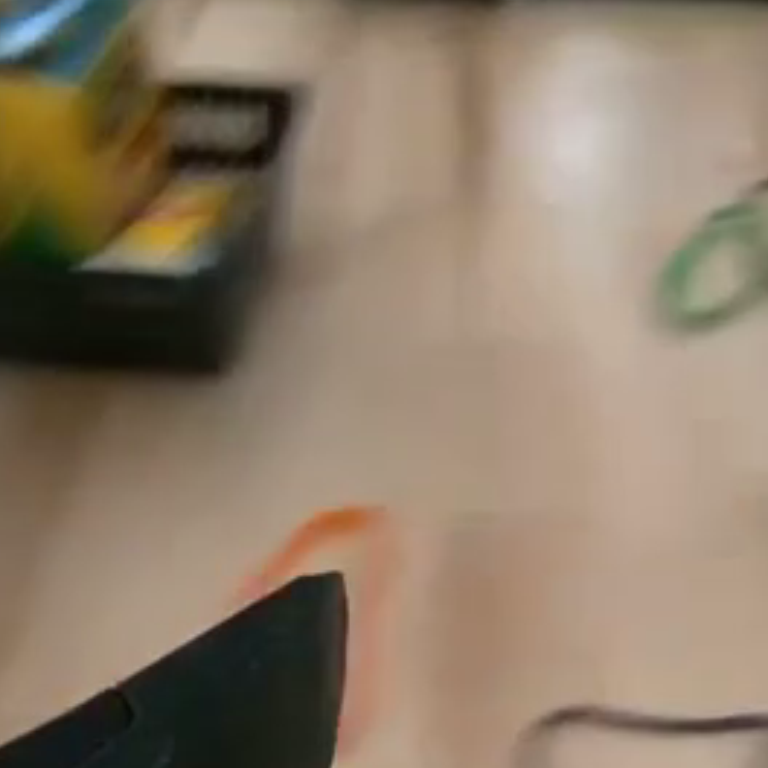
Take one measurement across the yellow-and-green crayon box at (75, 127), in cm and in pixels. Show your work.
Actual size ~ 5.5 cm
Edges: (49, 38), (109, 239)
Size in the image = sqrt((109 - 49)**2 + (239 - 38)**2) = 210 px
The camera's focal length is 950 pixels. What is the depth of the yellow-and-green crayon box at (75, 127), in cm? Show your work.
Depth = focal length * actual size / size in the image = 950 * 5.5 / 210 = 24.9 cm
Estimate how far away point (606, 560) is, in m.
0.271
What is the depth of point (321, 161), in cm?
40.1
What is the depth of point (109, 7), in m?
0.266
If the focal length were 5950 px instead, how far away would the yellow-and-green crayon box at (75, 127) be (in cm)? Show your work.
Depth = focal length * actual size / size in the image = 5950 * 5.5 / 210 = 155.8 cm
